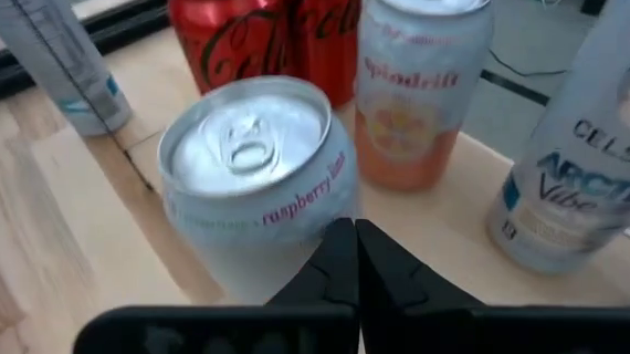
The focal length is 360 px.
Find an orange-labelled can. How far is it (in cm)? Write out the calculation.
Pixel: (416, 77)
Edge pixels: (356, 75), (476, 84)
Size in pixels = sqrt((476 - 356)^2 + (84 - 75)^2) = 120 px
True size ≈ 5.9 cm
Distance = focal length * true size / size in pixels = 360 * 5.9 / 120 = 17.7 cm
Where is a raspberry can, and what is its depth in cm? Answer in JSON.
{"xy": [256, 183], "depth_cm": 10.6}
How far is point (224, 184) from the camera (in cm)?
10.8
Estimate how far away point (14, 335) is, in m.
0.239
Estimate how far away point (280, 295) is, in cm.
6.2
